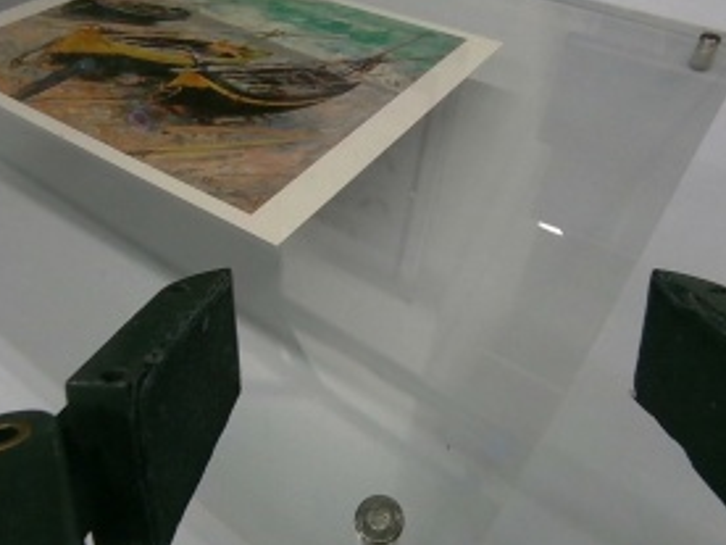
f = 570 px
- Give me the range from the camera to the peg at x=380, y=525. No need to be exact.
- 90 mm
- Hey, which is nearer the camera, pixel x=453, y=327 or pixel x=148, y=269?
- pixel x=453, y=327
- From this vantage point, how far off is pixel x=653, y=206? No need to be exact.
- 187 mm
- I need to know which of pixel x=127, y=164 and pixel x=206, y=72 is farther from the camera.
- pixel x=206, y=72
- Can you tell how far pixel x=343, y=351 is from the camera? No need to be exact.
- 178 mm
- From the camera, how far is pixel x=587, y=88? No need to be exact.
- 219 mm
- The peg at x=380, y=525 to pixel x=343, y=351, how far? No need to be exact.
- 90 mm
